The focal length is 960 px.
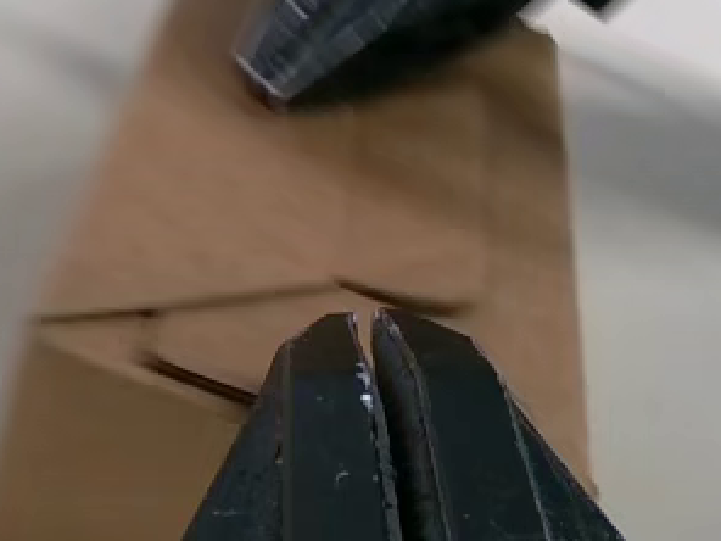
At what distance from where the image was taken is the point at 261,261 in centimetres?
11.7

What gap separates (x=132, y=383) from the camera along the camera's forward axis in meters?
0.099

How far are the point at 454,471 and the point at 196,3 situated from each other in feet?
0.330

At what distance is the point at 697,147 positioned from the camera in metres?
0.313

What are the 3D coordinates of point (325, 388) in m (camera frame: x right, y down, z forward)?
(-0.003, 0.009, 0.075)

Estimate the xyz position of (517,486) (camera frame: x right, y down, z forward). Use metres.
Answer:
(0.011, 0.015, 0.067)

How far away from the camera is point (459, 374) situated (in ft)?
0.254

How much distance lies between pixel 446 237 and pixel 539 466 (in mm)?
64

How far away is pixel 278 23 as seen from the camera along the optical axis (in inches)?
5.42

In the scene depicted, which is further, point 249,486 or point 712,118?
point 712,118

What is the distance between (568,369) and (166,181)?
0.185ft

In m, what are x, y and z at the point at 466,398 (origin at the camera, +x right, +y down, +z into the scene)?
(0.008, 0.010, 0.075)

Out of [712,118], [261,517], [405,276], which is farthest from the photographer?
[712,118]

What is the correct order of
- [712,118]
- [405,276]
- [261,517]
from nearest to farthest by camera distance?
1. [261,517]
2. [405,276]
3. [712,118]

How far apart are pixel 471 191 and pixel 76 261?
0.201 ft

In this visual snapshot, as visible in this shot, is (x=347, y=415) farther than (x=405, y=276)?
No

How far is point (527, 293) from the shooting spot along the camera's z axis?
132 mm

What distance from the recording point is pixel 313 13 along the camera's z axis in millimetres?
137

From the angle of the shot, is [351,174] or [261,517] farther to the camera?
[351,174]

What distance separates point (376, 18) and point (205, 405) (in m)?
0.064

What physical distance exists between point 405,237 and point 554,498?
0.211ft

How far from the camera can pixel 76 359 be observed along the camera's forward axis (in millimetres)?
97

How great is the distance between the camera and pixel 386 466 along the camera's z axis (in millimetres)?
68
